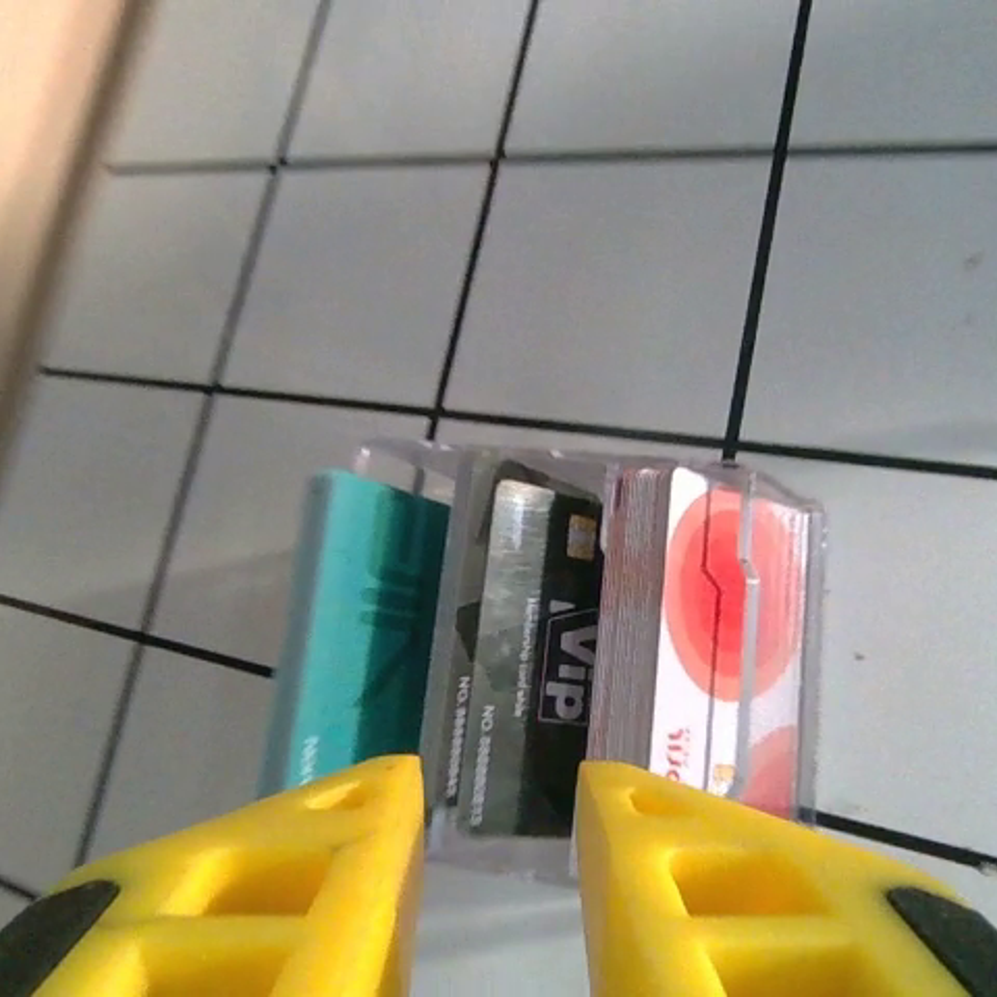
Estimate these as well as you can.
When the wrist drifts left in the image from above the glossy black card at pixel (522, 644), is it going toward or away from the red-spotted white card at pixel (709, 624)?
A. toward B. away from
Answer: B
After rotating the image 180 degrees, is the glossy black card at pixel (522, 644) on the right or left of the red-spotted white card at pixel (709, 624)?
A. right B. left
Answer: A
